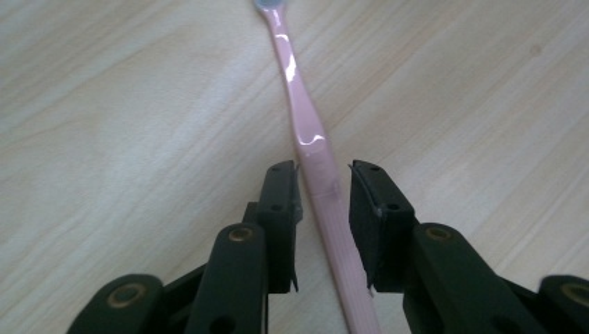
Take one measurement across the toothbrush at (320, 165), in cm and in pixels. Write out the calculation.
Physical size ~ 1.5 cm
Opposite edges: (302, 171), (335, 161)
Size in the image = sqrt((335 - 302)**2 + (171 - 161)**2) = 34 px
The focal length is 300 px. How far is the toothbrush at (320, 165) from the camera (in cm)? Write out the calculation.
Distance = focal length * physical size / size in the image = 300 * 1.5 / 34 = 13.2 cm
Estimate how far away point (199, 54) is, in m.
0.12
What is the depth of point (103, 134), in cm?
11.1
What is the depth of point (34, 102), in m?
0.11
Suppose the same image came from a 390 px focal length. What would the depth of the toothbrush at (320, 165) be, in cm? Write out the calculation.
Distance = focal length * physical size / size in the image = 390 * 1.5 / 34 = 17.2 cm
